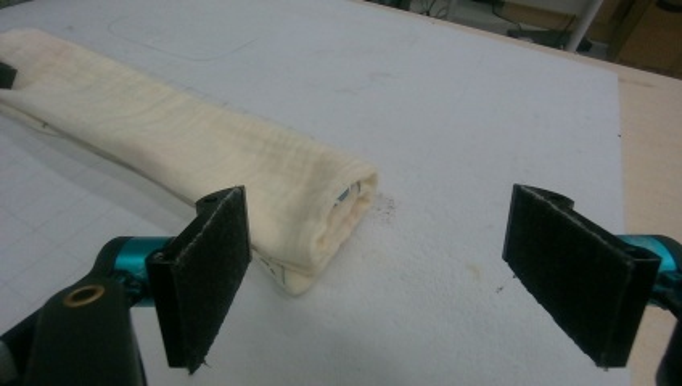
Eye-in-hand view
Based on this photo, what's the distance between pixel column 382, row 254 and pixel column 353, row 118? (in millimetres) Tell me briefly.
Pixel column 382, row 254 and pixel column 353, row 118 are 122 millimetres apart.
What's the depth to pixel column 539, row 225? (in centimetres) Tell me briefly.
Pixel column 539, row 225 appears at a camera distance of 8.6 centimetres.
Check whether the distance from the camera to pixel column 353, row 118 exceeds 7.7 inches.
Yes
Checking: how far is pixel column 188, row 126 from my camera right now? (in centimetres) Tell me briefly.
The depth of pixel column 188, row 126 is 21.4 centimetres.
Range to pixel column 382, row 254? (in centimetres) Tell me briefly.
The distance from the camera to pixel column 382, row 254 is 18.0 centimetres.
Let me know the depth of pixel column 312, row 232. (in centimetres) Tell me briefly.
Pixel column 312, row 232 lies at roughly 15.1 centimetres from the camera.
